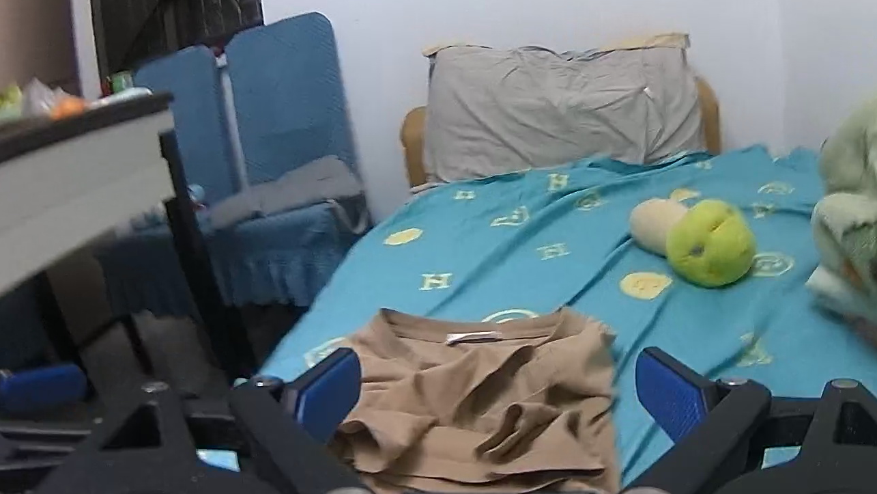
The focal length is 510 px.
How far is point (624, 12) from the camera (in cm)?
127.4
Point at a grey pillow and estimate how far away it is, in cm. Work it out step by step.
Pixel: (499, 108)
Opposite edges: (427, 115), (696, 90)
Size in the image = √((696 - 427)² + (115 - 90)²) = 270 px
True size ≈ 68.6 cm
Distance = focal length · true size / size in the image = 510 · 68.6 / 270 = 129.6 cm
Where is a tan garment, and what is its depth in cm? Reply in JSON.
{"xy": [511, 413], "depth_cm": 34.0}
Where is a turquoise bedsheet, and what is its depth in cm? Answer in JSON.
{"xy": [526, 244], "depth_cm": 80.6}
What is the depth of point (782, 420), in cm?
8.0
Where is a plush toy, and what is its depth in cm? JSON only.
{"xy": [708, 244], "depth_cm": 61.2}
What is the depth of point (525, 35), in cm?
132.9
